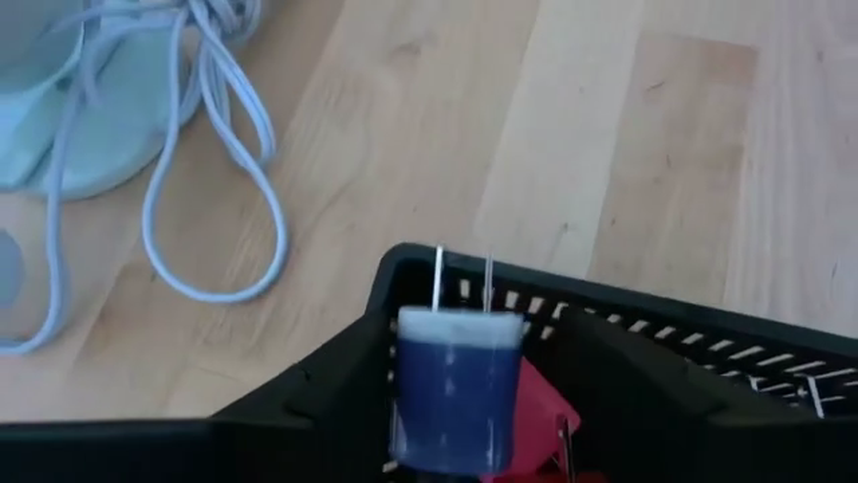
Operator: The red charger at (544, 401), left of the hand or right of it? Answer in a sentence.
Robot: For the red charger at (544, 401), it's right.
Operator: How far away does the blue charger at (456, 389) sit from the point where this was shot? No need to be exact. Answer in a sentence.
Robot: The depth is 9 centimeters.
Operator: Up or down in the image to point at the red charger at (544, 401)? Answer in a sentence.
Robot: Move down in the image.
